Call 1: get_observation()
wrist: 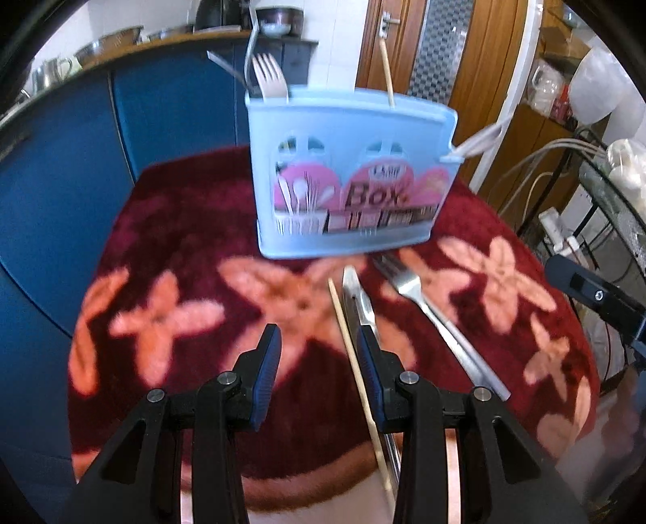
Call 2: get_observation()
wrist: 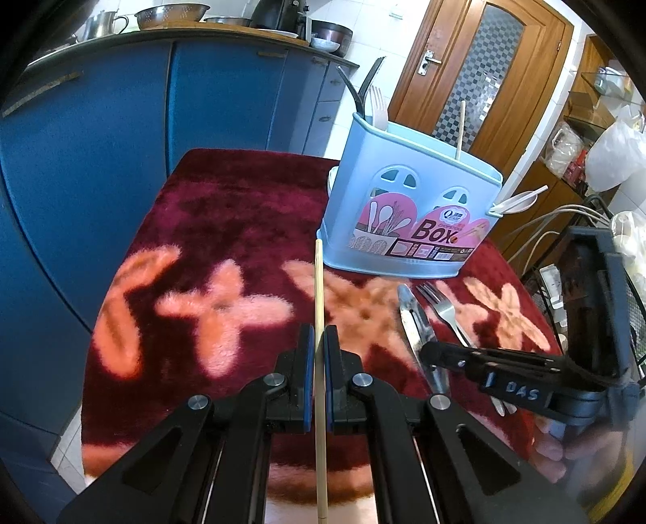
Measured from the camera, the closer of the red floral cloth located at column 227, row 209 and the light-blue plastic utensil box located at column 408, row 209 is the light-blue plastic utensil box.
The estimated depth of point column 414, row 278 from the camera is 26.9 cm.
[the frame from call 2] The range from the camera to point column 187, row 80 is 36.8 cm.
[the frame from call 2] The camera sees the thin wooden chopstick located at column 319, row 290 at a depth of 14.1 cm.
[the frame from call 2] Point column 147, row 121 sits 34.8 cm from the camera.
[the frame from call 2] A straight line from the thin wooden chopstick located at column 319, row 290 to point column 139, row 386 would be 13.3 cm long.
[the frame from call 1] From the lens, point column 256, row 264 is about 21.6 cm away.
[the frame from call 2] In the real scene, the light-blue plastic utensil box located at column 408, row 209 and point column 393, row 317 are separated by 9.6 cm, point to point.
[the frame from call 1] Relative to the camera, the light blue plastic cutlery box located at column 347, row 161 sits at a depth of 16.3 cm.
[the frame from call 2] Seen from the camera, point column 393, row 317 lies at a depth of 21.6 cm.
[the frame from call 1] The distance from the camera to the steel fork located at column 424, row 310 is 19.5 cm.
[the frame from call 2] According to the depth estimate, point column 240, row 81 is 51.7 cm from the camera.
